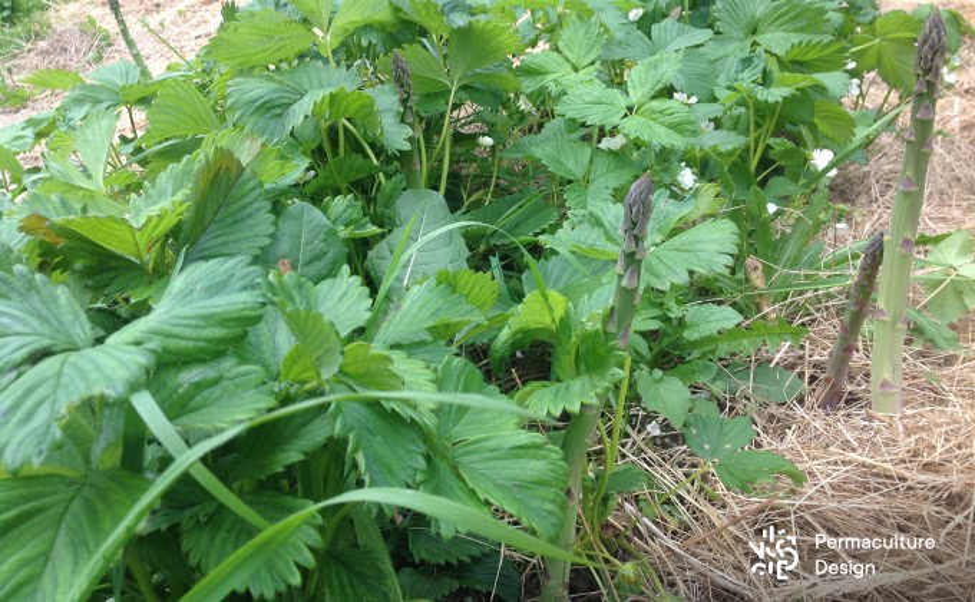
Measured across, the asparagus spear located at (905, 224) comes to 1.5 cm.
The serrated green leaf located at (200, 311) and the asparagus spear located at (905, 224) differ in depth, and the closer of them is the serrated green leaf.
